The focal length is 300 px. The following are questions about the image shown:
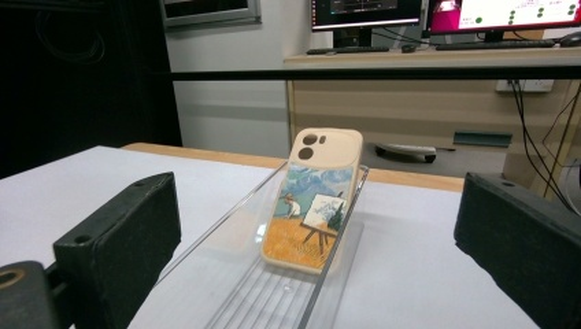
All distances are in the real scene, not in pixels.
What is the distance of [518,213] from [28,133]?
66.84 inches

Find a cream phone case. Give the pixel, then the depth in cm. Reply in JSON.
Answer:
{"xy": [315, 199], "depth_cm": 30.7}

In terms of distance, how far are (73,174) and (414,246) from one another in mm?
587

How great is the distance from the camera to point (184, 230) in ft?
1.18

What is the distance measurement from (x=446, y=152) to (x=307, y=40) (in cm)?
127.5

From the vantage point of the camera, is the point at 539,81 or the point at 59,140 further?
the point at 59,140

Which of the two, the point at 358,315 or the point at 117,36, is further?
the point at 117,36

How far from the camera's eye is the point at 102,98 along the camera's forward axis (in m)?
1.50

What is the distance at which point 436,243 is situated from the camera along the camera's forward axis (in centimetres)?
31.1

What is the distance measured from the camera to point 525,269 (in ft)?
0.23

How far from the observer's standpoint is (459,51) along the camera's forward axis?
1317 millimetres

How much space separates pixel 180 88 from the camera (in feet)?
6.05

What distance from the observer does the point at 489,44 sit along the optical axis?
4.340ft

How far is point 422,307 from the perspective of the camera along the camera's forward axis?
9.39 inches

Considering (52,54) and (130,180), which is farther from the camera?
(52,54)

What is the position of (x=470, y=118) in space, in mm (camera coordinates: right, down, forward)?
(789, -198, 1290)

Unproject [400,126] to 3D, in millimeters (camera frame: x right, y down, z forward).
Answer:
(535, -179, 1431)

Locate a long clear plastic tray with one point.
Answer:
[274, 294]

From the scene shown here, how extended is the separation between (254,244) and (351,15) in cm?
170.7
